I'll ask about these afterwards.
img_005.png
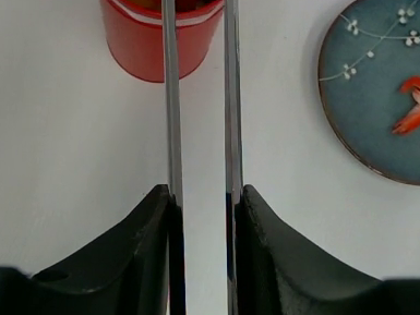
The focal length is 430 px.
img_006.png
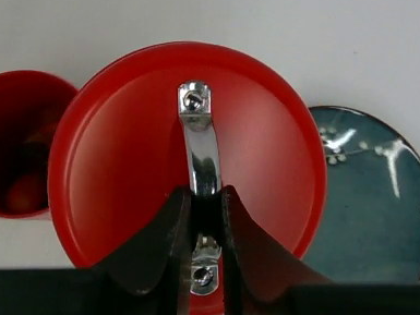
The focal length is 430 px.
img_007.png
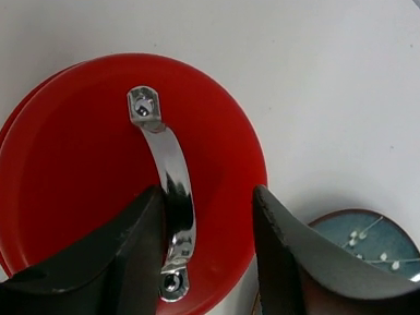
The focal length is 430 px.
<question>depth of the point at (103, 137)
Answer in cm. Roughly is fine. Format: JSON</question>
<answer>{"result_cm": 15}</answer>
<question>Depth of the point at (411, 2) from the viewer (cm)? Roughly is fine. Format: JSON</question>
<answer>{"result_cm": 45}</answer>
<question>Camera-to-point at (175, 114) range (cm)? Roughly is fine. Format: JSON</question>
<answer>{"result_cm": 16}</answer>
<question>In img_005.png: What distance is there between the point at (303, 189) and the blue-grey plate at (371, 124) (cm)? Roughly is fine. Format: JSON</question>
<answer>{"result_cm": 10}</answer>
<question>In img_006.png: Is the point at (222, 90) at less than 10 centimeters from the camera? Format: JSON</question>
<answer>{"result": false}</answer>
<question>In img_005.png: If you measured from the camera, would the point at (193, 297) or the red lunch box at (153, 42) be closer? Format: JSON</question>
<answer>{"result": "red lunch box at (153, 42)"}</answer>
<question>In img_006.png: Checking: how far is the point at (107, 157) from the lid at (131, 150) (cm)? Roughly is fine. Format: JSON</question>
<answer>{"result_cm": 1}</answer>
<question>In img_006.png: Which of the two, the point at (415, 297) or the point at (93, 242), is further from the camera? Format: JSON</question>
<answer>{"result": "point at (93, 242)"}</answer>
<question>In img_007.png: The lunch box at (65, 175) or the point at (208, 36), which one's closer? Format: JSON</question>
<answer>{"result": "lunch box at (65, 175)"}</answer>
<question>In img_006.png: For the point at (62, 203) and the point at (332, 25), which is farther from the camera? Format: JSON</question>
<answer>{"result": "point at (332, 25)"}</answer>
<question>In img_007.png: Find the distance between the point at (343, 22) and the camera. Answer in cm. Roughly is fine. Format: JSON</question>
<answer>{"result_cm": 40}</answer>
